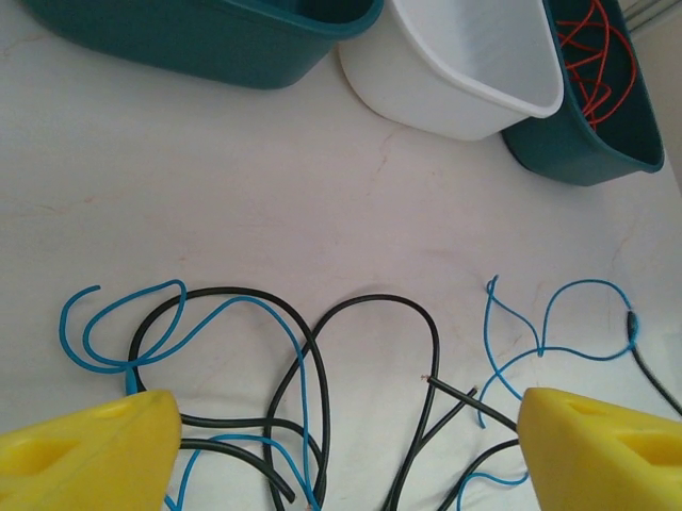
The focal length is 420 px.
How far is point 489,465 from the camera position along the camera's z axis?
0.809ft

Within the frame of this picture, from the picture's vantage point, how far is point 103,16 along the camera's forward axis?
0.519 ft

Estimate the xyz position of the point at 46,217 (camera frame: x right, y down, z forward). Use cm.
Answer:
(-11.1, -1.4, 15.7)

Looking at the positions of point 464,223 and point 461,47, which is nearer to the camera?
point 464,223

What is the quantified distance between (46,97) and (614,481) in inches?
8.48

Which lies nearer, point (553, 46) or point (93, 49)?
point (93, 49)

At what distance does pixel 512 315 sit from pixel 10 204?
0.289 metres

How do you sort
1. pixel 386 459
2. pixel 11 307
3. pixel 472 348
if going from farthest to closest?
1. pixel 472 348
2. pixel 386 459
3. pixel 11 307

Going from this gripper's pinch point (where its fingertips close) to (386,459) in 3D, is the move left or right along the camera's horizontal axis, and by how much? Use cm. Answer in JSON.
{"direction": "right", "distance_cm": 2.1}

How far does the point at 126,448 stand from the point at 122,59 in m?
0.180

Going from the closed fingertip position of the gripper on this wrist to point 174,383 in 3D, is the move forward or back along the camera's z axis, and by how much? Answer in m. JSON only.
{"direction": "forward", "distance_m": 0.072}

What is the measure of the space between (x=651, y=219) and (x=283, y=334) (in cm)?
50.0

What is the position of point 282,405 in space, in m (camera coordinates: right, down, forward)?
(-0.026, 0.067, 0.187)

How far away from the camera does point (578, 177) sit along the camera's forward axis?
36.3 cm

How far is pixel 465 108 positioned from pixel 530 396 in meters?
0.204

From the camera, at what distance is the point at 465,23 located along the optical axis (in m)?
0.356

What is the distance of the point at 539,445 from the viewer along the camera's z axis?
8.5 cm

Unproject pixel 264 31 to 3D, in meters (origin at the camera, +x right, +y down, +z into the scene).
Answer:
(-0.032, -0.092, 0.171)

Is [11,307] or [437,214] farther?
[437,214]

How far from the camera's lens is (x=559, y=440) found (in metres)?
0.077

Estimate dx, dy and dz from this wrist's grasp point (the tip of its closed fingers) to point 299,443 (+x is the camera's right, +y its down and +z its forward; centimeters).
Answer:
(-2.0, 5.0, 9.4)

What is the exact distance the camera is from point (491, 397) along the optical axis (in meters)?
0.263

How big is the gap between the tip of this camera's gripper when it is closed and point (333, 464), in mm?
118

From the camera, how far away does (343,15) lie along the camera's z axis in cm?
21.5

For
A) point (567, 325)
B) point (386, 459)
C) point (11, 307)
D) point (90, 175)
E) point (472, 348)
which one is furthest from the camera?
point (567, 325)

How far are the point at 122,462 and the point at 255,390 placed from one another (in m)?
0.112

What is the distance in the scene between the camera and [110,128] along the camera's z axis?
7.02 inches
